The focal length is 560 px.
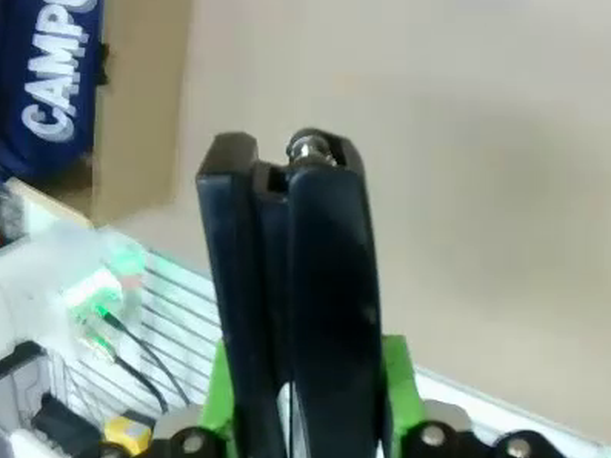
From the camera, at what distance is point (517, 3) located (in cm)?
27.8

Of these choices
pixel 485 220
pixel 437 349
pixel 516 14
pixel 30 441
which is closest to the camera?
pixel 516 14

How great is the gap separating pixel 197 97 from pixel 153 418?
548 millimetres

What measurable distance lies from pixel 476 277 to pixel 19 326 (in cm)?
52.6

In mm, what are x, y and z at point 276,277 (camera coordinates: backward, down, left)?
(-112, 10, 6)

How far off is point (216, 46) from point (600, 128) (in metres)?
0.260

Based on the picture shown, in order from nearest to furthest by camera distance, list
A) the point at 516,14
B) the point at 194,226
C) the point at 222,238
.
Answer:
the point at 222,238
the point at 516,14
the point at 194,226

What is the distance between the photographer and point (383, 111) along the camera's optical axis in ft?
1.104

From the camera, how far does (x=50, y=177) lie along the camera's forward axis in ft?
1.353

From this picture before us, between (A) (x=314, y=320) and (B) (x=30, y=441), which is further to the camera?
(B) (x=30, y=441)

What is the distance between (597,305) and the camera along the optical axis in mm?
310

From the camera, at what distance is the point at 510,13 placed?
0.282 meters

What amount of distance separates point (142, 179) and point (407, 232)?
197 mm

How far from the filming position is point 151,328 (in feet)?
2.323

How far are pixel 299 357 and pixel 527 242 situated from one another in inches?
9.68

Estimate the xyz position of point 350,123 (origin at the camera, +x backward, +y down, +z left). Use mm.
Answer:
(-350, -67, -29)

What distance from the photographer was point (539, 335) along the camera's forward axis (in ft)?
1.095

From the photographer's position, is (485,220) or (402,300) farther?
(402,300)

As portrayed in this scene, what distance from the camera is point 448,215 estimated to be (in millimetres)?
340

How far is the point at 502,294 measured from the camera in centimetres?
33.8

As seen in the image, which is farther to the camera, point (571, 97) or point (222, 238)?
point (571, 97)

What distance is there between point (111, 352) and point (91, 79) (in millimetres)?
421

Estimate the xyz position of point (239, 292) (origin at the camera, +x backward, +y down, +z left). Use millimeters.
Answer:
(-110, 13, 13)
